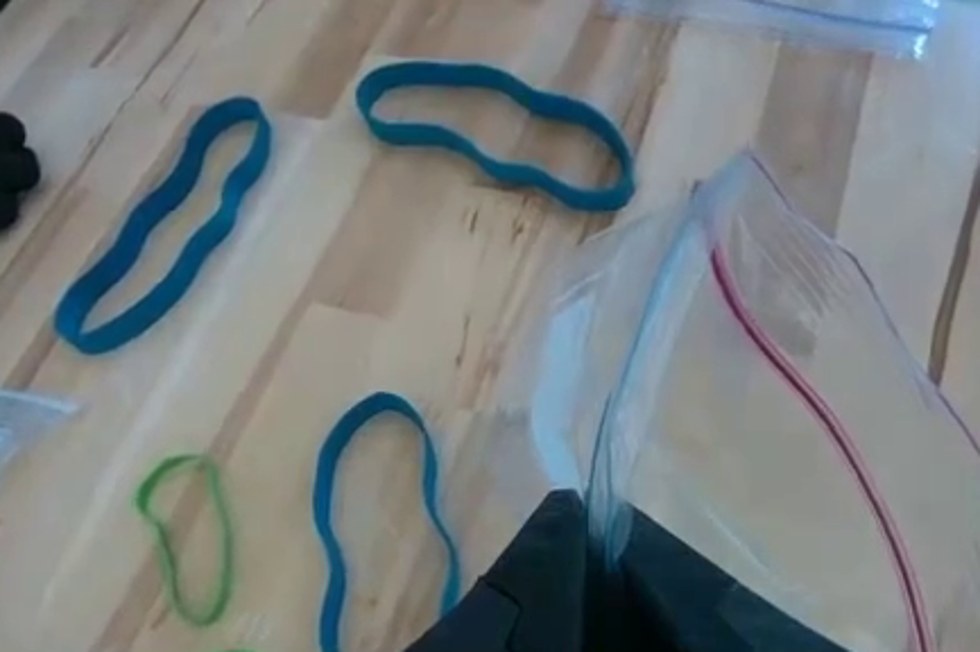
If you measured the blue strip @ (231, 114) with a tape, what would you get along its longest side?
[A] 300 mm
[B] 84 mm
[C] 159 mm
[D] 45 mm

[C]

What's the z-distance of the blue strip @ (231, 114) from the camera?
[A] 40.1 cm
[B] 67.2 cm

[A]

